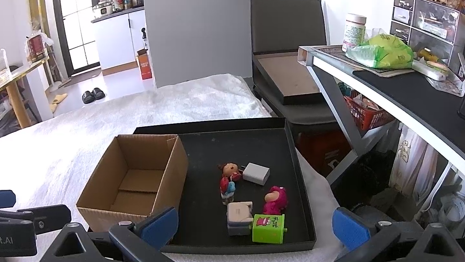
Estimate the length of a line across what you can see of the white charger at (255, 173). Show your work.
Actual size ≈ 5.3 cm
Edge pixels: (243, 170), (268, 177)
Apparent size = √((268 - 243)² + (177 - 170)²) = 26 px
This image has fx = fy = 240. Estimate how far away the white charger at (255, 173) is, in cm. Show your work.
Depth = focal length × actual size / apparent size = 240 × 5.3 / 26 = 48.9 cm
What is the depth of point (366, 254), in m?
0.07
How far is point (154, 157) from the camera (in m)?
0.48
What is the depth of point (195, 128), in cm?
60.6
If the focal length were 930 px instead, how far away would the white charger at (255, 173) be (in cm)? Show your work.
Depth = focal length × actual size / apparent size = 930 × 5.3 / 26 = 189.6 cm
